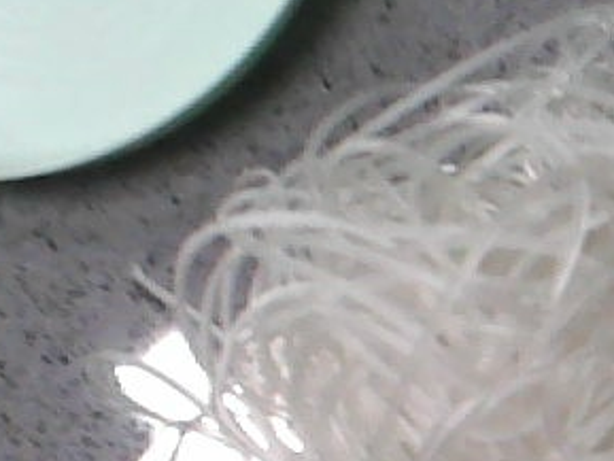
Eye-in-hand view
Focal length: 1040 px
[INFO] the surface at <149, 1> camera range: 0.304 m
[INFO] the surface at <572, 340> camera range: 0.147 m
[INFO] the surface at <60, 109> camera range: 0.304 m
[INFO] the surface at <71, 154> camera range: 0.285 m
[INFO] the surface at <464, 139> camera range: 0.194 m
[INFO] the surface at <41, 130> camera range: 0.303 m
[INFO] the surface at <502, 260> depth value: 0.163 m
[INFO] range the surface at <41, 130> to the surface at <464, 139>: 0.151 m
